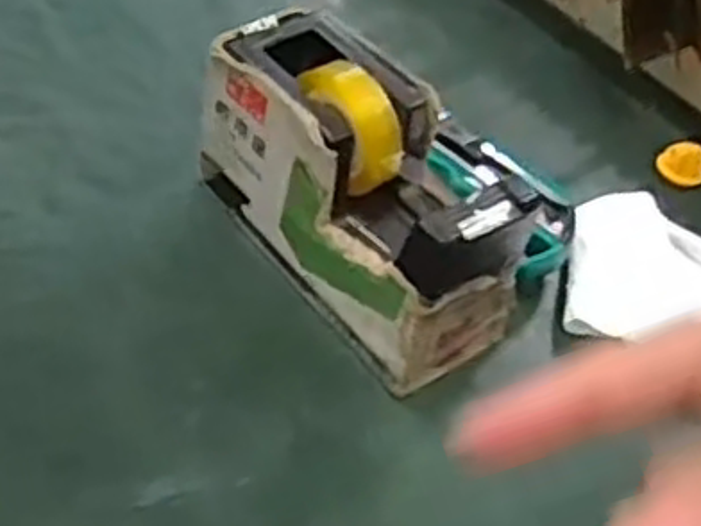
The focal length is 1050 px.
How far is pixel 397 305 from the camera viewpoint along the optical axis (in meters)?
0.390

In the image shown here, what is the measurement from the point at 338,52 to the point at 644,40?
6.66 inches

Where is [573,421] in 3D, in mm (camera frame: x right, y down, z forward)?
(40, 29, 214)

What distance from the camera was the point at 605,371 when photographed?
0.213m

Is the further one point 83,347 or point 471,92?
point 471,92

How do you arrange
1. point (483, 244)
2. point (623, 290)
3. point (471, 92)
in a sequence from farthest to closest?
point (471, 92)
point (623, 290)
point (483, 244)

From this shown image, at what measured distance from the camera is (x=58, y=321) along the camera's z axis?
1.305 ft

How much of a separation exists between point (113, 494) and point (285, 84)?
0.165 m

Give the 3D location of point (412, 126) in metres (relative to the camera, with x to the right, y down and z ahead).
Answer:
(0.021, -0.052, 0.410)

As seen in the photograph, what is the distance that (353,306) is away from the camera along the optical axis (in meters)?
0.410

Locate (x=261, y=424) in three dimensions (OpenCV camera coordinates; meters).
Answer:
(-0.033, 0.060, 0.395)

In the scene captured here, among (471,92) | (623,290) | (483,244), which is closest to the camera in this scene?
(483,244)

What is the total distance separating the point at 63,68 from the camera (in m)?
0.502

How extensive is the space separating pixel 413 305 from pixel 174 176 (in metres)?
0.135

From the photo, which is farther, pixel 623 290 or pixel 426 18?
pixel 426 18

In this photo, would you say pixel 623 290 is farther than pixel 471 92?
No

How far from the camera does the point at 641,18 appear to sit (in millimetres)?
520

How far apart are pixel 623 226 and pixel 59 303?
0.236 metres

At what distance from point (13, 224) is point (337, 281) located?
0.138m

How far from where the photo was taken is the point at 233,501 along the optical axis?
0.368 meters

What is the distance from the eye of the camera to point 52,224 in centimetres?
43.2

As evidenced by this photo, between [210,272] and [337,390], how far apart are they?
0.233 feet

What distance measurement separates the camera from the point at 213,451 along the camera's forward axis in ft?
1.253
